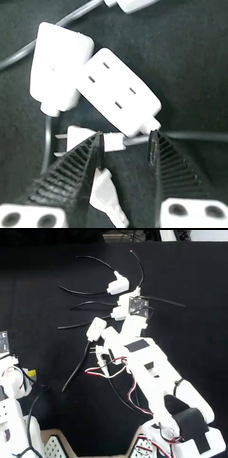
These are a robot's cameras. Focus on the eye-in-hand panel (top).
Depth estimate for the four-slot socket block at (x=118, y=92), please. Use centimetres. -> The camera is 12.8 centimetres from the four-slot socket block at (x=118, y=92).
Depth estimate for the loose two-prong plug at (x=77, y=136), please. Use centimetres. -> The camera is 14.7 centimetres from the loose two-prong plug at (x=77, y=136).
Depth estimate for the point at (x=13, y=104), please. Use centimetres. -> The camera is 17.6 centimetres from the point at (x=13, y=104).
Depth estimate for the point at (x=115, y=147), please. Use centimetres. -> The camera is 13.7 centimetres from the point at (x=115, y=147).
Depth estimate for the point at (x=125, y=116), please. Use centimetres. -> The camera is 12.9 centimetres from the point at (x=125, y=116).
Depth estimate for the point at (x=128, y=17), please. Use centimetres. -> The camera is 14.0 centimetres from the point at (x=128, y=17).
